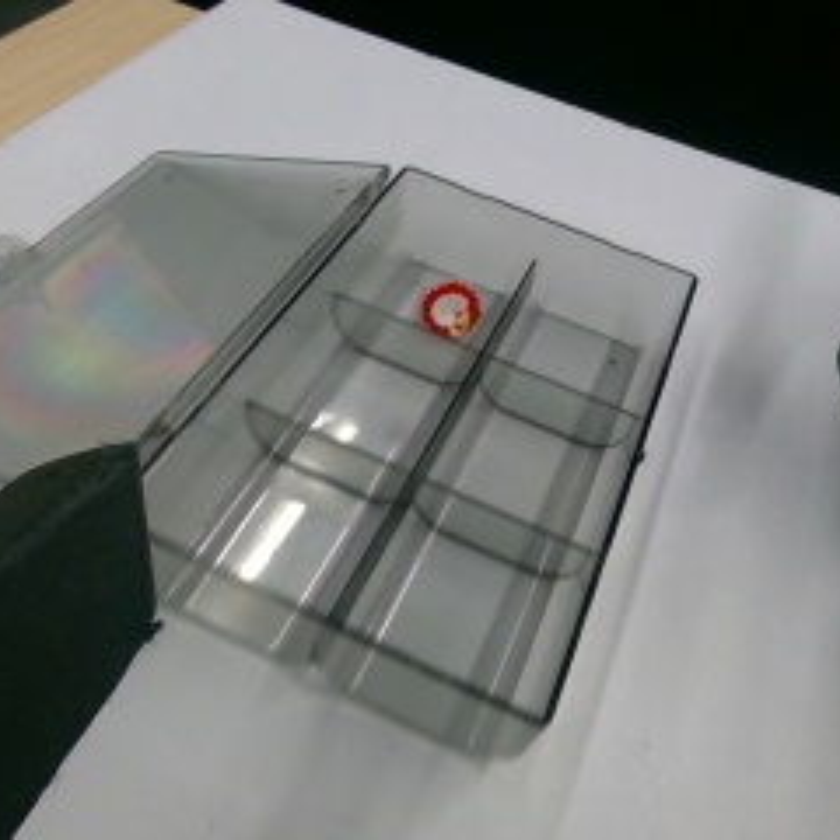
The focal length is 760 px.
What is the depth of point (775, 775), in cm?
22.3
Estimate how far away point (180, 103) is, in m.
0.380
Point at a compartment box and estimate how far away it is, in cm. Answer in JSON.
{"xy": [428, 516], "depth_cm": 24.9}
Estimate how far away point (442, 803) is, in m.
0.206
